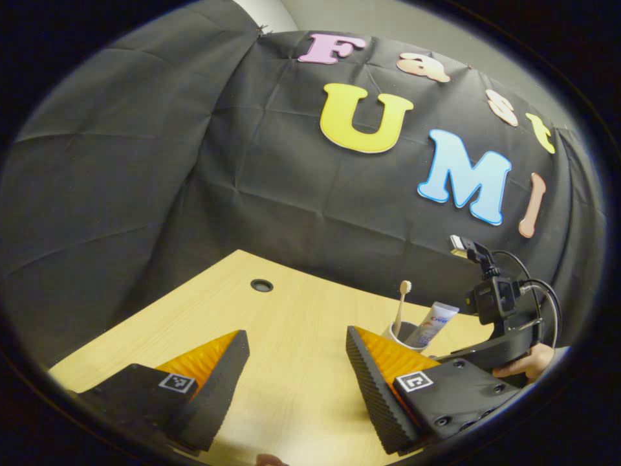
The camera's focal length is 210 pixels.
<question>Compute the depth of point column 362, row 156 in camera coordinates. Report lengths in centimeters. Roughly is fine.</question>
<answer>74 centimeters, roughly.</answer>
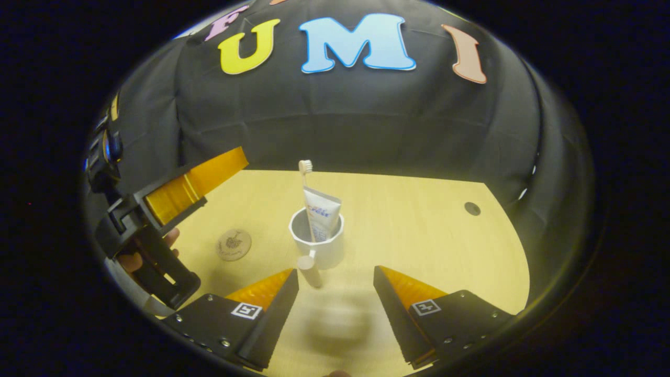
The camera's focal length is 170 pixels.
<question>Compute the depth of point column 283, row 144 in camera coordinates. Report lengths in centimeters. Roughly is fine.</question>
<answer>62 centimeters, roughly.</answer>
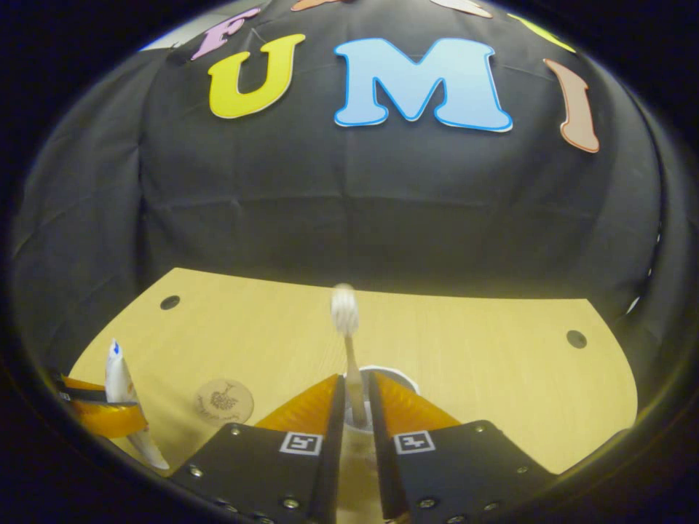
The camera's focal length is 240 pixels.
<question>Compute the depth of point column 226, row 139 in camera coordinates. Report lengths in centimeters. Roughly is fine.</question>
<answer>49 centimeters, roughly.</answer>
